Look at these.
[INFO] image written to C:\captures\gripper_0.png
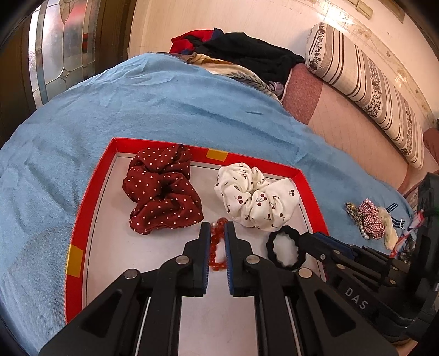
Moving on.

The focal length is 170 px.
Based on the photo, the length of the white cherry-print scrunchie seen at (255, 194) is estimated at 84 millimeters.
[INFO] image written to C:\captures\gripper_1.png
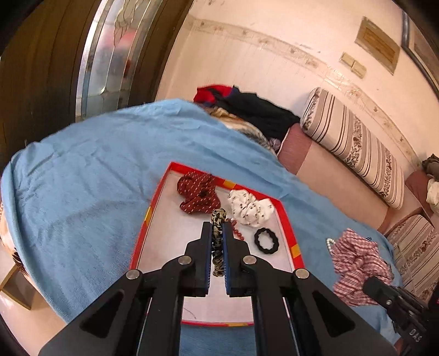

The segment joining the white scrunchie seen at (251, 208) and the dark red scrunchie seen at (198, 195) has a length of 93 millimeters.
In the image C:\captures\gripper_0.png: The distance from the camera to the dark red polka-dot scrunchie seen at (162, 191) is 142 millimeters.
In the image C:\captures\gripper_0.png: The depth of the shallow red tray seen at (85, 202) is 113 millimeters.
